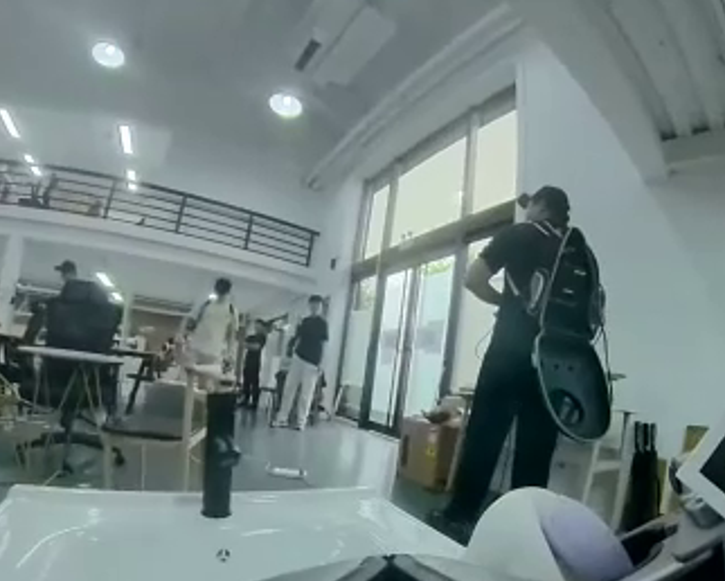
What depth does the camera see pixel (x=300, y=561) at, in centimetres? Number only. 32
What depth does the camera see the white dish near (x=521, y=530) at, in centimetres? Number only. 14
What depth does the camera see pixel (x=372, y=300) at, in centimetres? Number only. 522
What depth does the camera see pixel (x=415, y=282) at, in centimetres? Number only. 449
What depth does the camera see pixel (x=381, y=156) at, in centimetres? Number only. 591
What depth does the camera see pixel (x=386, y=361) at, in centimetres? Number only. 461
